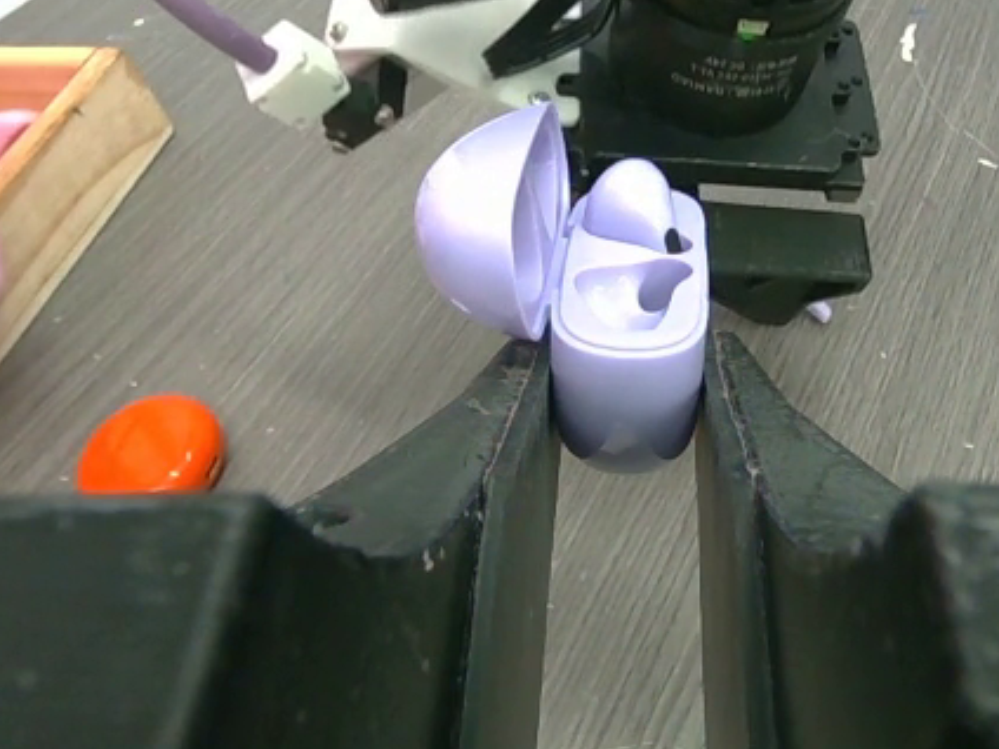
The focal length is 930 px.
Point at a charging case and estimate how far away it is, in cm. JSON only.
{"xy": [510, 253], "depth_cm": 10.9}
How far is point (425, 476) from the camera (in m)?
0.09
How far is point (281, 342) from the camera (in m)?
0.37
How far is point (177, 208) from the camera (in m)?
0.44
